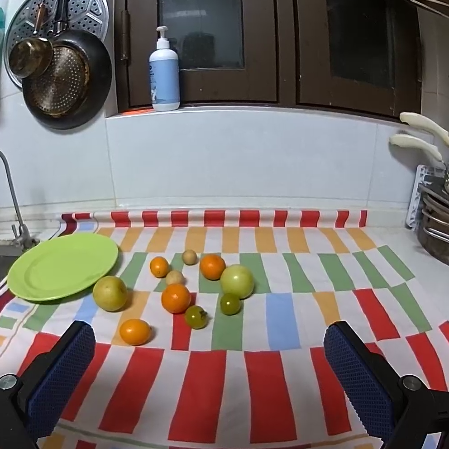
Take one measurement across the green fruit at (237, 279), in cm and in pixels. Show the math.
Physical span ≈ 5.0 cm
Endpoints: (221, 274), (254, 286)
Span in the image = √((254 − 221)² + (286 − 274)²) = 35 px
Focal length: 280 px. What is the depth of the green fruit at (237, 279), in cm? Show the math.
Depth = focal length × physical span / span in the image = 280 × 5.0 / 35 = 40.0 cm
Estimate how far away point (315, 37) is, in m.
0.47
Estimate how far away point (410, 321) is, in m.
0.32
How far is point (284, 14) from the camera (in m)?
0.46
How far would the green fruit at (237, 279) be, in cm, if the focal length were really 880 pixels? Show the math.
Depth = focal length × physical span / span in the image = 880 × 5.0 / 35 = 125.7 cm
